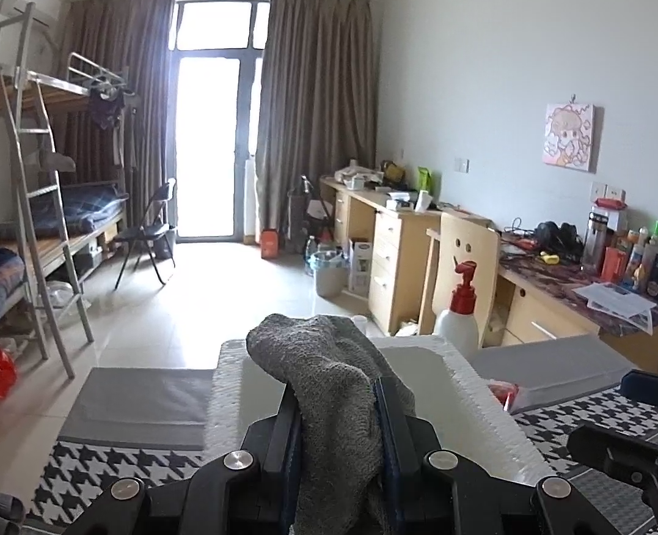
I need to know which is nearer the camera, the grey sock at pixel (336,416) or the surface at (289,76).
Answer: The nearer one is the grey sock at pixel (336,416).
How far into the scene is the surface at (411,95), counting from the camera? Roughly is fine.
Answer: Roughly 283 centimeters from the viewpoint.
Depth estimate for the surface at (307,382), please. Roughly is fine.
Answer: About 11 centimeters.
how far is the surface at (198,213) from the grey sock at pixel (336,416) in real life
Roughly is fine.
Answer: Straight line: 387 centimeters.
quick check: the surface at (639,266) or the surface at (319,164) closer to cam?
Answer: the surface at (639,266)
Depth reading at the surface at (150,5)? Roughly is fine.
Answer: That's 272 centimeters.
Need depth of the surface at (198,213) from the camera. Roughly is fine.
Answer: I'd say 368 centimeters.
